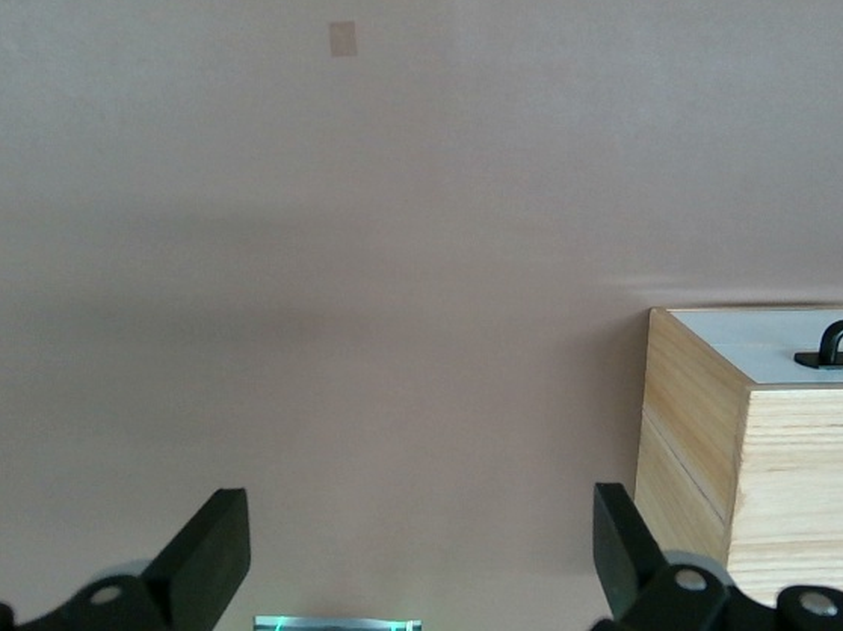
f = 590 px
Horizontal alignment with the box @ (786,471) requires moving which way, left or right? right
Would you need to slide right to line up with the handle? yes
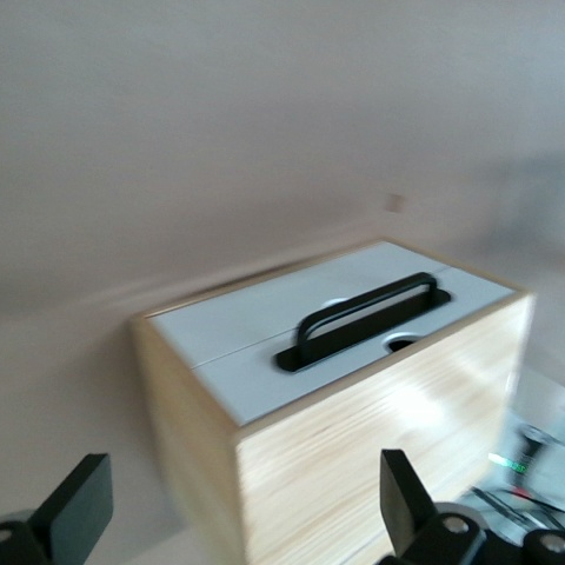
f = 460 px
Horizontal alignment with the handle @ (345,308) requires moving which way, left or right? right
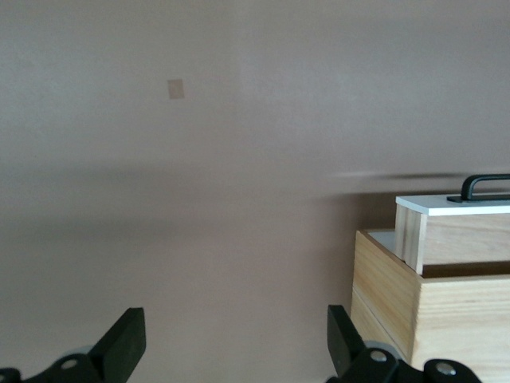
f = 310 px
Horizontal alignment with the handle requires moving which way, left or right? right
